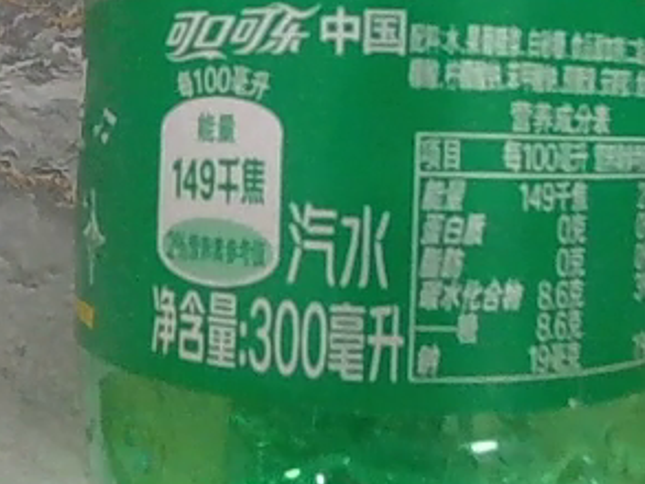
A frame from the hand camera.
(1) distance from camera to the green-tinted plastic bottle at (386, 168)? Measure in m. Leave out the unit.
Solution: 0.072
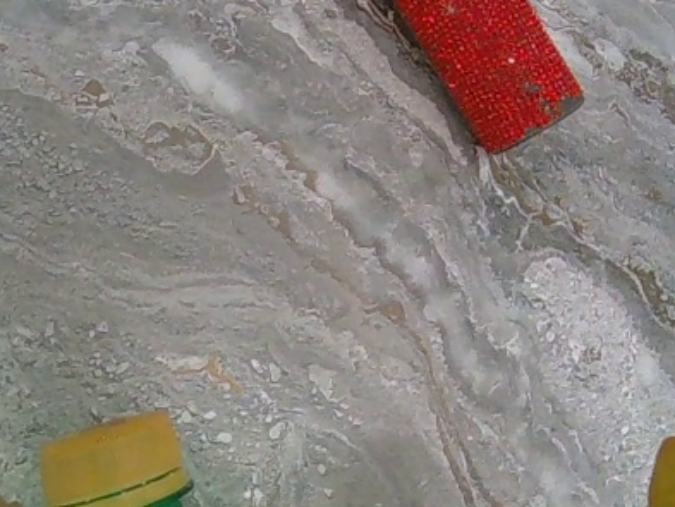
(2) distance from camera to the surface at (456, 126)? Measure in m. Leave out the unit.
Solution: 0.253
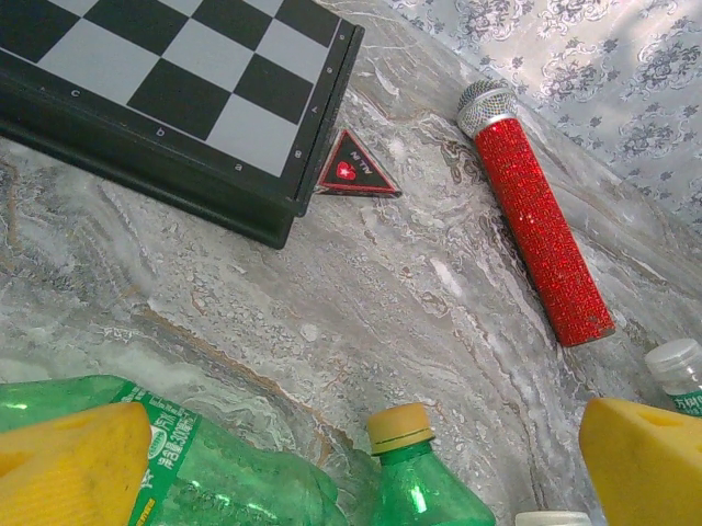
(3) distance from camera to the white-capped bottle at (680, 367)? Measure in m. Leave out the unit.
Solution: 0.322
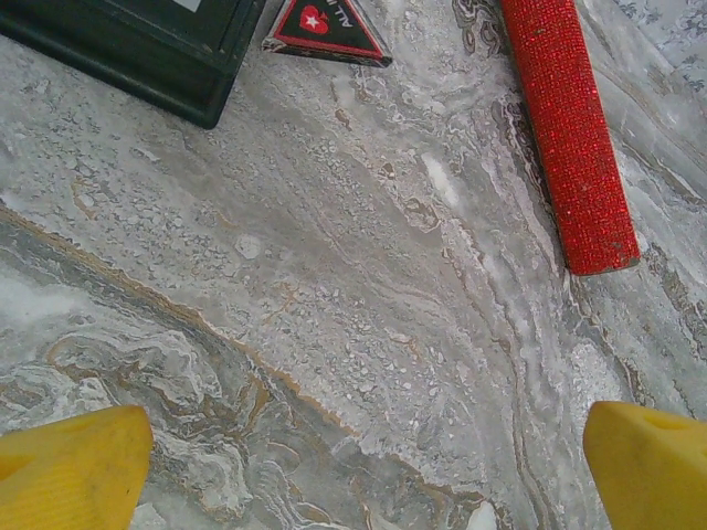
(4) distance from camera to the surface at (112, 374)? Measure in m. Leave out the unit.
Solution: 0.154
